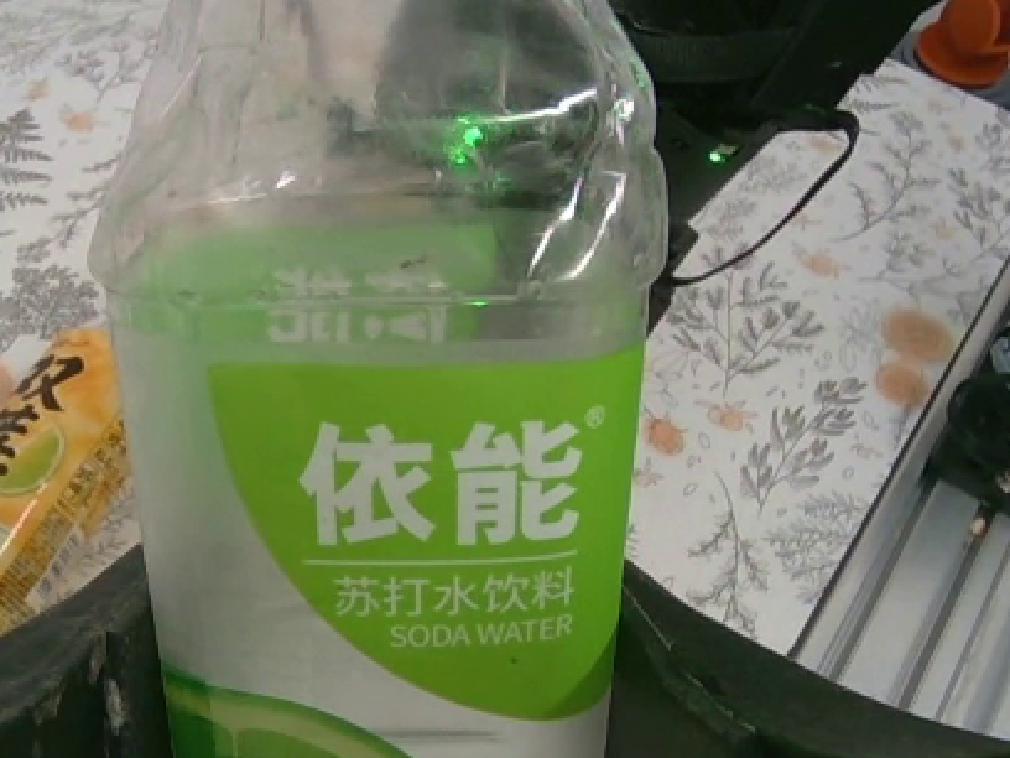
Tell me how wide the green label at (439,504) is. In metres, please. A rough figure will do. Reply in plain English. Around 0.04 m across.
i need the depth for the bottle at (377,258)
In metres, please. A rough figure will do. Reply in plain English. The camera is 0.08 m from the bottle at (377,258).
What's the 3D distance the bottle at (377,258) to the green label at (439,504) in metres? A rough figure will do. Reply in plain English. About 0.02 m.
